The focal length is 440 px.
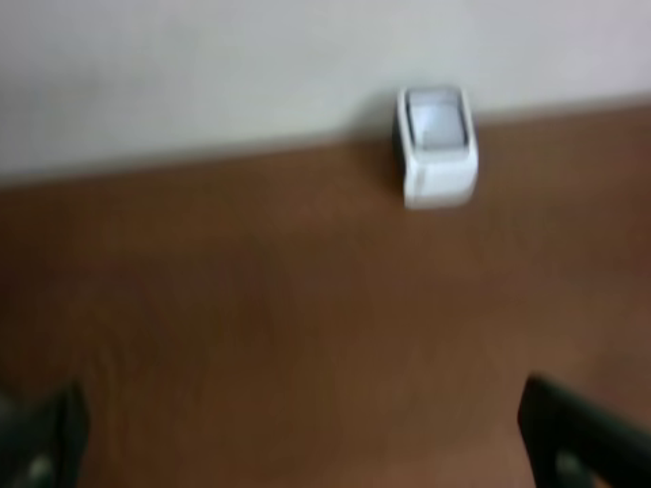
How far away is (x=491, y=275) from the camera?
0.525 meters

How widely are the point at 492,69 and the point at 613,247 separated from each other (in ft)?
0.901

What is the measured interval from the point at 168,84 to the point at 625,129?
0.648m

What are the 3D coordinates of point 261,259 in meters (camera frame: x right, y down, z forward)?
(-0.078, 0.019, 0.526)

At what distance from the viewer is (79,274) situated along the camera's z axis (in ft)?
1.662

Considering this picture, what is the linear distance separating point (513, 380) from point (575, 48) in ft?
1.465

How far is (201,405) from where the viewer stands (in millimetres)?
435

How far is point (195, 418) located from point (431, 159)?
38.7cm

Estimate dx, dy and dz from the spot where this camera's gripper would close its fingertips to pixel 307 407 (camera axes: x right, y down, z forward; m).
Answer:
(-0.014, 0.129, 0.343)

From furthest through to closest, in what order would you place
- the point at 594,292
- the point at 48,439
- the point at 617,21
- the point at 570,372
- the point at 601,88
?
the point at 601,88 > the point at 617,21 > the point at 594,292 > the point at 570,372 > the point at 48,439

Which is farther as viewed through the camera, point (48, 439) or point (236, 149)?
point (236, 149)

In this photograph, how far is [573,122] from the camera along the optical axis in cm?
66.8

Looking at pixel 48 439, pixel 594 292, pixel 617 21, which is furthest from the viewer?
pixel 617 21

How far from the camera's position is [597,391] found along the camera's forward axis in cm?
45.6

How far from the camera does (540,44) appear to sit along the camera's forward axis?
57.8 cm

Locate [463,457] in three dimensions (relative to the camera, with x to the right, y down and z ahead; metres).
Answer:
(0.130, 0.202, 0.419)

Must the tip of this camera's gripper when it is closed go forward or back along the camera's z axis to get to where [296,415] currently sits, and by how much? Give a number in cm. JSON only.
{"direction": "forward", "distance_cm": 33.9}

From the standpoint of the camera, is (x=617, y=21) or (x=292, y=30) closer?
(x=292, y=30)

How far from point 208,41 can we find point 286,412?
40.5 centimetres

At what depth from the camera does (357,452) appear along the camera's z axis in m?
0.418

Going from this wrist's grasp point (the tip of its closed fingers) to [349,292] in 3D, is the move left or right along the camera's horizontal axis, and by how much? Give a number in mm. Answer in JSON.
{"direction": "right", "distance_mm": 32}

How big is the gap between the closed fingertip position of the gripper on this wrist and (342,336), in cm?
39.0

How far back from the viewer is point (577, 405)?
80 millimetres

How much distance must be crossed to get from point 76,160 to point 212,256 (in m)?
0.249

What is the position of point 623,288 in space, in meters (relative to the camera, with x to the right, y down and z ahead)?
(0.345, 0.051, 0.522)

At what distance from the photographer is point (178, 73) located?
507mm

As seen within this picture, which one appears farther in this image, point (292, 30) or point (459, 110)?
point (459, 110)
